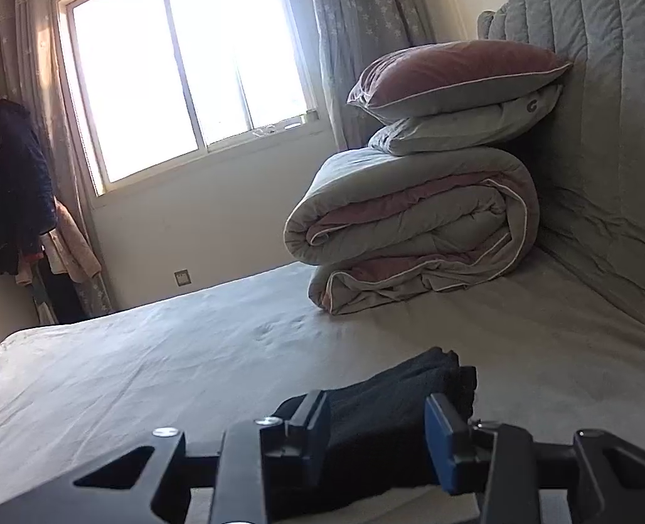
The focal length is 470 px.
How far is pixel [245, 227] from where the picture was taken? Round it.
Around 2.6 metres

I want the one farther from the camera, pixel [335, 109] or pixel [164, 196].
Pixel [164, 196]

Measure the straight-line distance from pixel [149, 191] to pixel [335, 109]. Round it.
Around 1.2 metres

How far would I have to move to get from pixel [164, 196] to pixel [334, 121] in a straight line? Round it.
Around 1.1 metres

